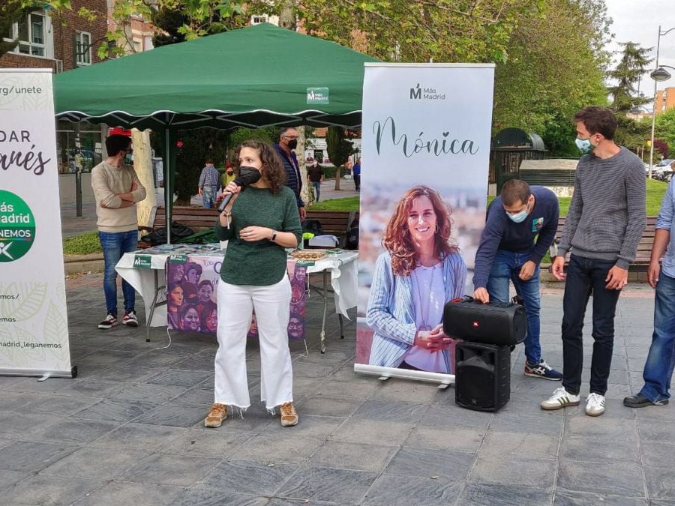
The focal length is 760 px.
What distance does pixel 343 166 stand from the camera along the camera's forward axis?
49912 mm

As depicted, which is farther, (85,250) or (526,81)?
(526,81)

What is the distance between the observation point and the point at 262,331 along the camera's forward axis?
4.73 metres

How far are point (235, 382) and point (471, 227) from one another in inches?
80.2

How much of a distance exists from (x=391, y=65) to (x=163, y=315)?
3396 millimetres

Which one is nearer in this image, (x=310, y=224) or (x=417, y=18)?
(x=310, y=224)

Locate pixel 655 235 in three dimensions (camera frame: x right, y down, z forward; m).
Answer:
(2.10, -0.12, 4.95)

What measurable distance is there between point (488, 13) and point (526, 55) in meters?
11.7

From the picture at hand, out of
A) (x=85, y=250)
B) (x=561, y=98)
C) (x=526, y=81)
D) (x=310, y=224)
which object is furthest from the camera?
(x=561, y=98)

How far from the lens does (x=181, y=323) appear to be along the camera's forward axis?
6.92 metres

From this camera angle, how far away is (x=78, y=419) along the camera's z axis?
5041 millimetres

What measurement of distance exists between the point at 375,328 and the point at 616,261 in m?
1.93

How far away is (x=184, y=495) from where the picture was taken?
384 cm

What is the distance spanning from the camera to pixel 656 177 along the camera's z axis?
201 feet

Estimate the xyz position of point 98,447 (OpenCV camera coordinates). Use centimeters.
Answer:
(-141, 115, 453)

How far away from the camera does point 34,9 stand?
16793 millimetres

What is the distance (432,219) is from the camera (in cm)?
557

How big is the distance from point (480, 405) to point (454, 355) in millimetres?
564

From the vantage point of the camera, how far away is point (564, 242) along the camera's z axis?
507cm

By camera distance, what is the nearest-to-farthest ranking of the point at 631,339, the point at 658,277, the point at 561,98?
the point at 658,277 → the point at 631,339 → the point at 561,98

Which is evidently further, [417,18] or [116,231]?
[417,18]

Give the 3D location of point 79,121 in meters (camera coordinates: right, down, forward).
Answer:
(-2.82, -1.43, 8.42)

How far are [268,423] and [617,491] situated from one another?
219 centimetres
